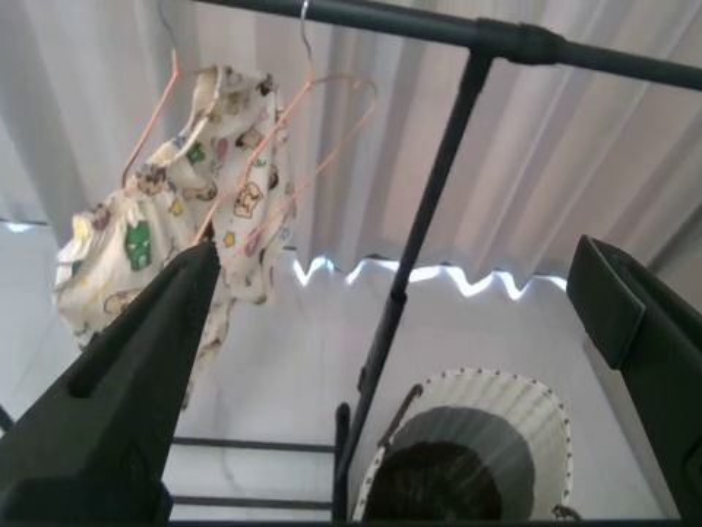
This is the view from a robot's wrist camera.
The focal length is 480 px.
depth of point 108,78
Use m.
1.11
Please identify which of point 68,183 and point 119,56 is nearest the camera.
point 119,56
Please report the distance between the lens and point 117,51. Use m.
1.06
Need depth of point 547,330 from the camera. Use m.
1.60
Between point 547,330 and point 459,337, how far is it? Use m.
0.32
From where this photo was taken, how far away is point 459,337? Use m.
1.53
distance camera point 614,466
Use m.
1.35
